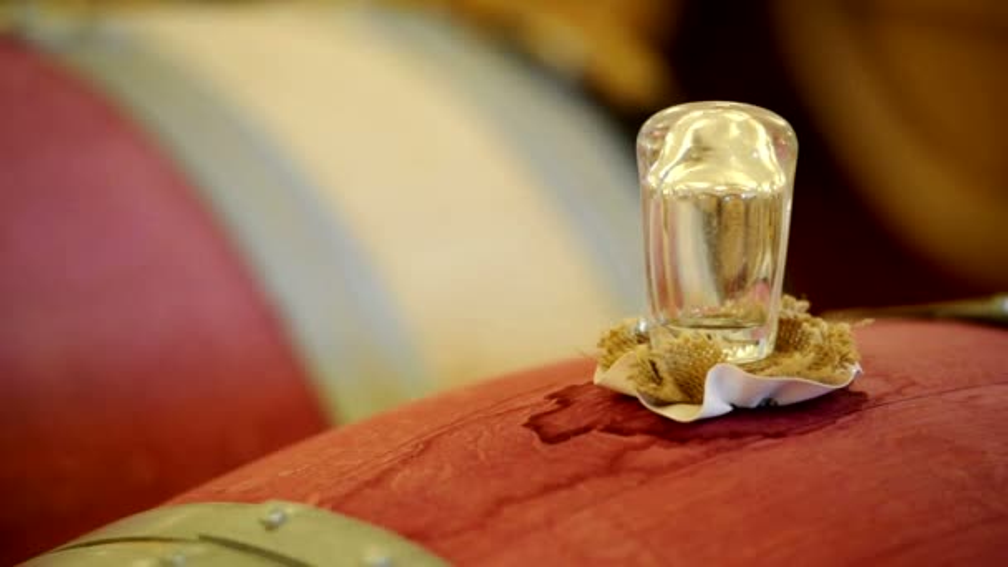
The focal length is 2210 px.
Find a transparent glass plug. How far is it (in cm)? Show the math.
Position in the image: (717, 222)
Edges: (713, 103), (733, 362)
Size in pixels = √((733 − 713)² + (362 − 103)²) = 260 px
Physical size ≈ 9.0 cm
Depth = focal length × physical size ÷ size in pixels = 2210 × 9.0 ÷ 260 = 76.5 cm
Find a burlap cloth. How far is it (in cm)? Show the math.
Position in the image: (702, 352)
Edges: (599, 365), (854, 345)
Size in pixels = √((854 − 599)² + (365 − 345)²) = 256 px
Physical size ≈ 8.9 cm
Depth = focal length × physical size ÷ size in pixels = 2210 × 8.9 ÷ 256 = 76.8 cm
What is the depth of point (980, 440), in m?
0.745
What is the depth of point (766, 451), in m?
0.734
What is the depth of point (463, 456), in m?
0.751
